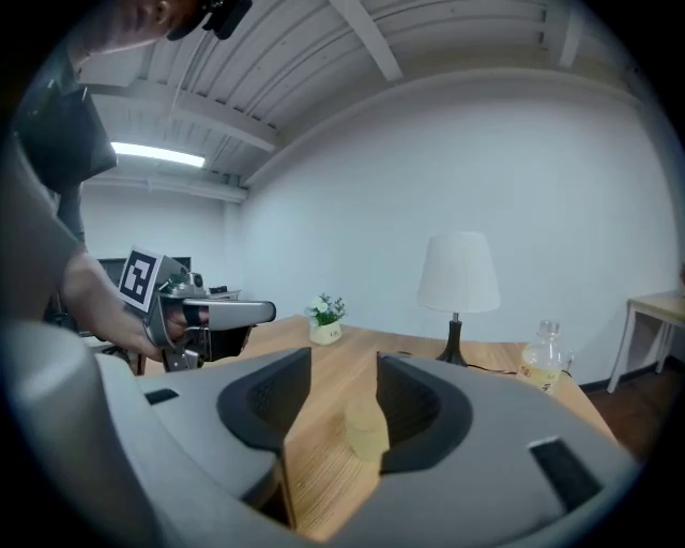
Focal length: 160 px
Which object, pixel (409, 239) or pixel (286, 329), has more distance to the camera? Answer in JSON.
=> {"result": "pixel (409, 239)"}
Could you check if pixel (320, 301) is closer to the camera than 700 mm? Answer in JSON.
=> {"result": true}
Am I right that pixel (472, 239) is closer to the camera than pixel (311, 263), or not? Answer in JSON.
=> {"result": true}
